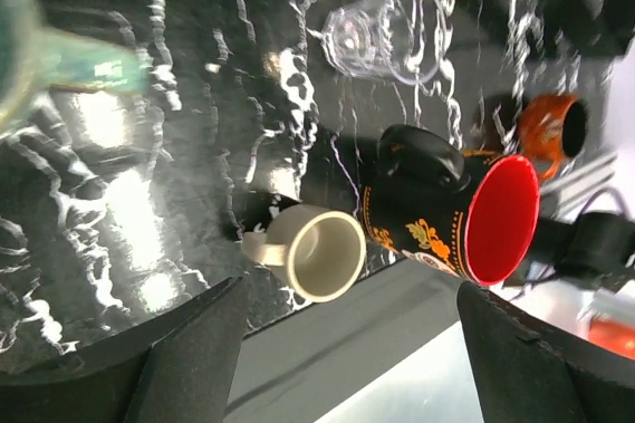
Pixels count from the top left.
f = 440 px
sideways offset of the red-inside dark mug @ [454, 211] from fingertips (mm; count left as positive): -70
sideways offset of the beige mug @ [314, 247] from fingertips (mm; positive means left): 36
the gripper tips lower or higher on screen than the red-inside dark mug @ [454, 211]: lower
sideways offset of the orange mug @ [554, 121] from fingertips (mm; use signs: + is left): -216
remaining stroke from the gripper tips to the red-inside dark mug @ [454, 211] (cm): 13
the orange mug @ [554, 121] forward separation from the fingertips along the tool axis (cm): 32
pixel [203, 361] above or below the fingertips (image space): below
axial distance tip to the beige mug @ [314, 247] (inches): 6
